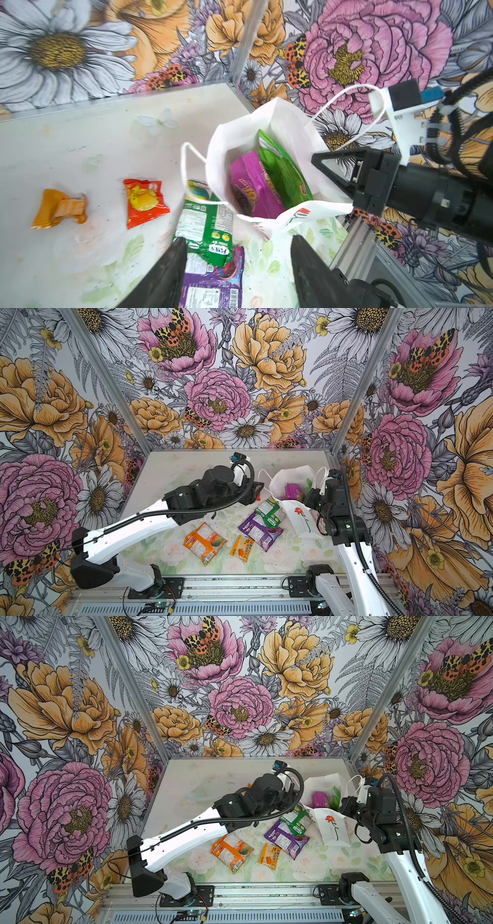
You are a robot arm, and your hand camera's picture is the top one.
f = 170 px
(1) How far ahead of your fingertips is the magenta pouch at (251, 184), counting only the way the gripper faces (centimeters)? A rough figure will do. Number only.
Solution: 20
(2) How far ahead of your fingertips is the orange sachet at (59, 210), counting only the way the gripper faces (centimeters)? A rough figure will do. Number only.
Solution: 18
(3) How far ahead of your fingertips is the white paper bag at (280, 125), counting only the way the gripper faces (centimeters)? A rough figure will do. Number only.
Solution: 26
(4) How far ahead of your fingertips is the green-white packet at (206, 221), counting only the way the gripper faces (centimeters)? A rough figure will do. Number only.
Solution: 22
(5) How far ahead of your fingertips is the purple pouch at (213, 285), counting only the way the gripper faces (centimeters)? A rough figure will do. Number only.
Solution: 12
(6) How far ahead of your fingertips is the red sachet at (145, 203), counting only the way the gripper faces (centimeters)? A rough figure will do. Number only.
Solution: 23
